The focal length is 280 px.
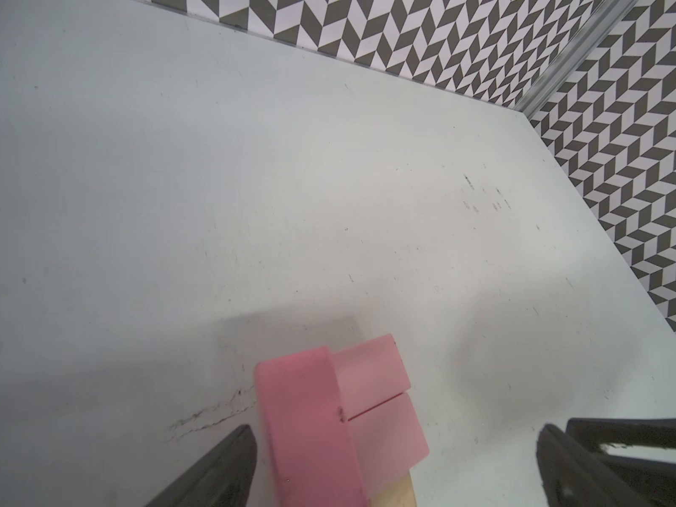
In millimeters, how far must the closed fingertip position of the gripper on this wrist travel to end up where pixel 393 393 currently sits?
51

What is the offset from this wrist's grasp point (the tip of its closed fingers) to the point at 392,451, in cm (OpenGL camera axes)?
(0.9, -2.8, -3.4)

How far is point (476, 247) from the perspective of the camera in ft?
0.88

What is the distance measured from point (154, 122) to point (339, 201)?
4.87 inches

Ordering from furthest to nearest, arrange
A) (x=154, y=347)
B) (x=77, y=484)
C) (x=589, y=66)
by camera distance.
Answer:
(x=589, y=66) > (x=154, y=347) > (x=77, y=484)

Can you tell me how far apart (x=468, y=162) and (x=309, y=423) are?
349 mm

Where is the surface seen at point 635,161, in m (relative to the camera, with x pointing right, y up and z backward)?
(0.521, 0.156, -0.423)

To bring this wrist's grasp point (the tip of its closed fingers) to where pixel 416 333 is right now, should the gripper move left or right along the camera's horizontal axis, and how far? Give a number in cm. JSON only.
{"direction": "right", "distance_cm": 4.0}

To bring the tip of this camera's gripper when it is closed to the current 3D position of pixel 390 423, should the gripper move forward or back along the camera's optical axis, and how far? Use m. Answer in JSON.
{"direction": "forward", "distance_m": 0.041}

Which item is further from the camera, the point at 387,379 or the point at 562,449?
the point at 387,379

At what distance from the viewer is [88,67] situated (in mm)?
213

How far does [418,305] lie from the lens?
206mm

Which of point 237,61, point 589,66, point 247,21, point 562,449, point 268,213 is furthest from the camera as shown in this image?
point 589,66

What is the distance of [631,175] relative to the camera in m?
0.43

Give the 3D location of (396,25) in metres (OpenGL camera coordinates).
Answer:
(0.074, 0.258, -0.355)

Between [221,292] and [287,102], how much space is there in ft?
0.59

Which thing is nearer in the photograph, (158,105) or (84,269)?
(84,269)

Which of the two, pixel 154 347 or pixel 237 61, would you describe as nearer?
pixel 154 347

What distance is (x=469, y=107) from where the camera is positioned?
17.31 inches

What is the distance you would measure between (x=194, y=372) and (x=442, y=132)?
0.36m

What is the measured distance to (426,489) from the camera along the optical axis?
14.4 cm

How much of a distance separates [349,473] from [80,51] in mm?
274

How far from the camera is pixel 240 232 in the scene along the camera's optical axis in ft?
0.61

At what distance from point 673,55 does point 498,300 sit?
519 mm

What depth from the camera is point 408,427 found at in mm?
131

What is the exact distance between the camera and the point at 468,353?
0.20 m

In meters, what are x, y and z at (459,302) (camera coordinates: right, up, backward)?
(0.103, -0.039, -0.222)
